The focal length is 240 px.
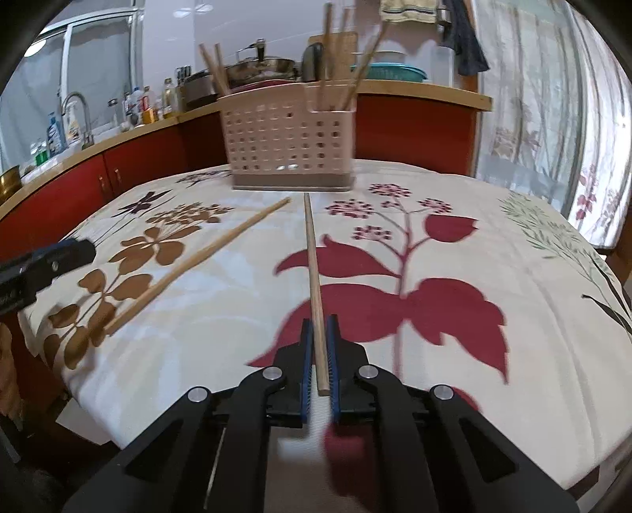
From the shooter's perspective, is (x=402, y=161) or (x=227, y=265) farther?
(x=402, y=161)

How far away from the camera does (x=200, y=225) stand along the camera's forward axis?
0.25m

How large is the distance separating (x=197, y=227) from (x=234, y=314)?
0.499 feet

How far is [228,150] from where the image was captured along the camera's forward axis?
31.0 cm

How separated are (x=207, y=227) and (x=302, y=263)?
0.430 ft

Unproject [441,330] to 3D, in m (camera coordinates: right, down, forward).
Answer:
(0.072, 0.037, 0.125)

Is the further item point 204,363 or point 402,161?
point 402,161

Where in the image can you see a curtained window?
[553,118]

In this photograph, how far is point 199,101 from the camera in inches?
33.72

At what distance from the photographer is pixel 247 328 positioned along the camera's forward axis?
135mm

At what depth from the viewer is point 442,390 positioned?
0.219 feet

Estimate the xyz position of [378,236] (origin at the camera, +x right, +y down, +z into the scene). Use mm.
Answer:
(54, -27, 212)

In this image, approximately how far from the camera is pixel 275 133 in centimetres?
27.3

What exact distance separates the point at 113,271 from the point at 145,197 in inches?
11.48

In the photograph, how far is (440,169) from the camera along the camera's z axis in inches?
20.97

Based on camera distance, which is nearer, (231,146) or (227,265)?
(227,265)

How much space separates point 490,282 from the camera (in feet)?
0.50

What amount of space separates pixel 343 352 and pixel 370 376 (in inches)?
0.75
